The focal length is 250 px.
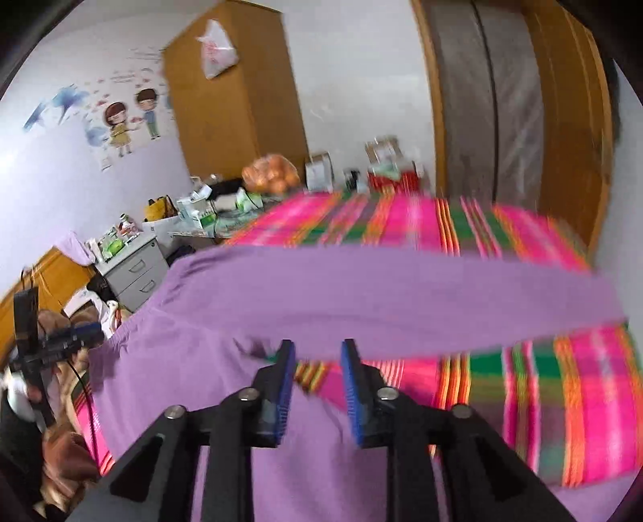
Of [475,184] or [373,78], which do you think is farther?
[475,184]

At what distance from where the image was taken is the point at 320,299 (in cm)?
28.2

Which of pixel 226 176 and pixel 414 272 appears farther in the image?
pixel 226 176

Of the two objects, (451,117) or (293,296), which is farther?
(451,117)

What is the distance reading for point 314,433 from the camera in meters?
0.161

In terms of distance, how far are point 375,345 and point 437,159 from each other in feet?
5.141

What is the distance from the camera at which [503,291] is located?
24.4 centimetres

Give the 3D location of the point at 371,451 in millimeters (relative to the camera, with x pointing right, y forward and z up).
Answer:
(37, 143, -121)

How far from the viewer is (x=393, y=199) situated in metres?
0.540

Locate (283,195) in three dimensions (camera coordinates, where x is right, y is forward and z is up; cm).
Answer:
(-17.5, 116.9, 43.0)

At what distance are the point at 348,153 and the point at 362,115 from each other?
12.47 inches

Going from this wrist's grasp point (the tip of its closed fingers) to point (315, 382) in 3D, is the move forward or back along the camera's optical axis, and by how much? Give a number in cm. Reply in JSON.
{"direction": "forward", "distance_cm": 7.8}

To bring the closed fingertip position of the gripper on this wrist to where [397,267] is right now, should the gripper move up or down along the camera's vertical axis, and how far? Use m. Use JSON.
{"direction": "up", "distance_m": 0.056}

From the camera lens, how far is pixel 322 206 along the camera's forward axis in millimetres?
563

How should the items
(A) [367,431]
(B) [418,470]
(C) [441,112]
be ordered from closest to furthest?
(B) [418,470]
(A) [367,431]
(C) [441,112]

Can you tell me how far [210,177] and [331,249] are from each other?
119.3 cm

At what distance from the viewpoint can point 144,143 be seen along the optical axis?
1.272 meters

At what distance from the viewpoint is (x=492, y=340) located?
19.7 cm

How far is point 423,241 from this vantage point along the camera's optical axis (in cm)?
36.9

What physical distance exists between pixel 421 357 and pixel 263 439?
0.182 metres

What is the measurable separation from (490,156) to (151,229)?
7.935ft

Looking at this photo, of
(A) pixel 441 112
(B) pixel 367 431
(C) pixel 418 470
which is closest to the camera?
(C) pixel 418 470

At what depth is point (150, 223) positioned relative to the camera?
133.7 centimetres

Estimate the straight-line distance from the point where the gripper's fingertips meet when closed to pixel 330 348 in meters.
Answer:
0.107

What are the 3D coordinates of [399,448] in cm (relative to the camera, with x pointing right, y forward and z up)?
(2.1, 5.2, -4.4)

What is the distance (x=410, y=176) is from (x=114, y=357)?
4.975ft

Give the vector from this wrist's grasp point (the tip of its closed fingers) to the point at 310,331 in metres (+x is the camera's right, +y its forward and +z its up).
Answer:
(-0.010, 0.120, -0.014)
